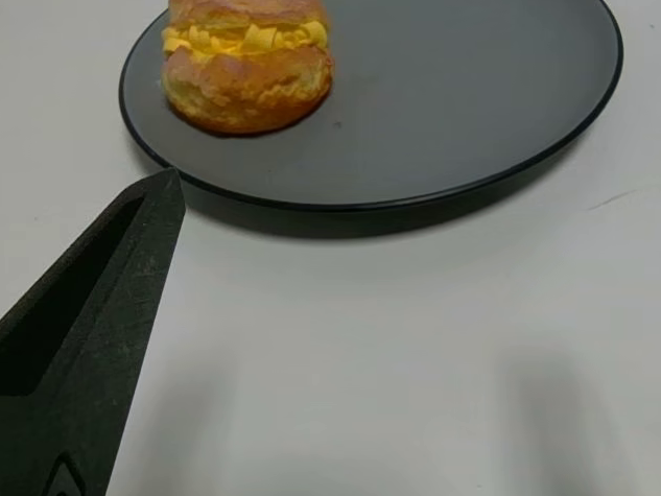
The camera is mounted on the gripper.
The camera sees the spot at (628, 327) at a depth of 22.4 cm.
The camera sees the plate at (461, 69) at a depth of 32.1 cm.
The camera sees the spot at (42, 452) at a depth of 8.5 cm.
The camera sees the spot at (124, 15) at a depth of 42.5 cm.
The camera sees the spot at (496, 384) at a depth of 21.7 cm.
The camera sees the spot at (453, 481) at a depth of 20.0 cm.
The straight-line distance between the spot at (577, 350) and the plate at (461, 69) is 15.7 cm.
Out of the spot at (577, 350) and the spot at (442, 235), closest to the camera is the spot at (577, 350).
